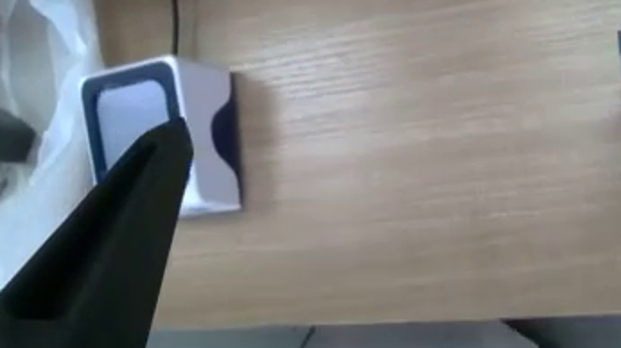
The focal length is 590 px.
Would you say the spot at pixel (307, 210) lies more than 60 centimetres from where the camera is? no
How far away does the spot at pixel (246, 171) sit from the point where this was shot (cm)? That's 45.4 centimetres.
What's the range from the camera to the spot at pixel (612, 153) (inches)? 13.3 inches, roughly.
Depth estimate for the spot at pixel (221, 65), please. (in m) Looks like 0.472 metres.
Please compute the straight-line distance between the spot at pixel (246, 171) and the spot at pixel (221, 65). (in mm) Somewhere around 89 millimetres.
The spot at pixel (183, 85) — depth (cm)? About 41.4 centimetres.
